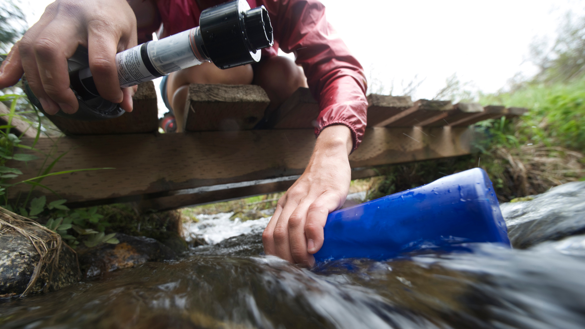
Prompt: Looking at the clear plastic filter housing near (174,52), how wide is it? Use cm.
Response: The width of the clear plastic filter housing near (174,52) is 4.0 cm.

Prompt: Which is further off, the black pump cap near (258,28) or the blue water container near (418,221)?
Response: Comparing the blue water container near (418,221) and the black pump cap near (258,28), the more distant object is the black pump cap.

